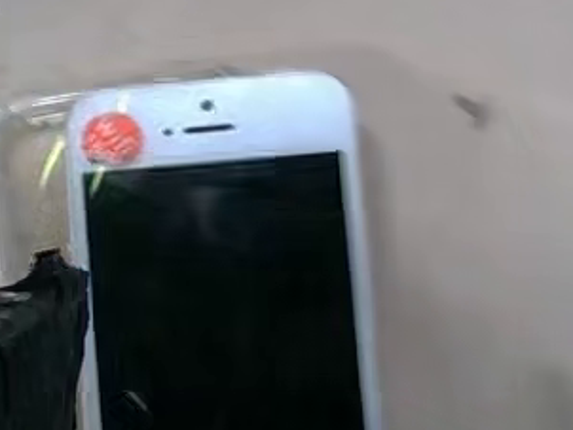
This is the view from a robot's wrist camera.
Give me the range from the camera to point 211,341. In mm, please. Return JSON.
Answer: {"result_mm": 138}
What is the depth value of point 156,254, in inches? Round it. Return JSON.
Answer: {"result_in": 5}
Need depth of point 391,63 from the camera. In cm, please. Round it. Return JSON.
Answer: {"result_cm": 16}
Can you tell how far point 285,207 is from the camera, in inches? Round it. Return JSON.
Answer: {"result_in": 6}
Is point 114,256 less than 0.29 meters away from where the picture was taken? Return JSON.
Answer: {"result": true}
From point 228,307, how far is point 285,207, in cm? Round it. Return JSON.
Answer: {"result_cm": 2}
